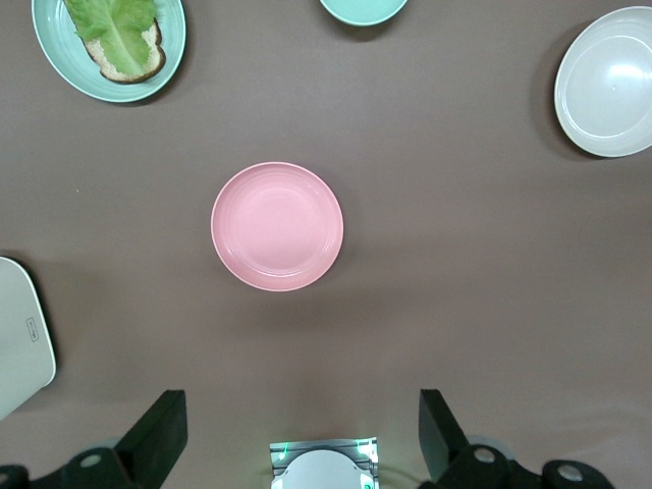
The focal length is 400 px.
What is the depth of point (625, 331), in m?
0.669
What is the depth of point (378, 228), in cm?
62.1
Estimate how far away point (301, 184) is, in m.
0.595
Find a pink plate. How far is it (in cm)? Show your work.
Position in the image: (277, 224)
Edges: (211, 226), (342, 226)
Apparent span = 342 - 211 = 131 px
Real span ≈ 19.7 cm
Depth = focal length * real span / apparent span = 400 * 19.7 / 131 = 60.2 cm
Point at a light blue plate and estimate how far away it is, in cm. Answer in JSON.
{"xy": [64, 50], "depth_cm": 54.0}
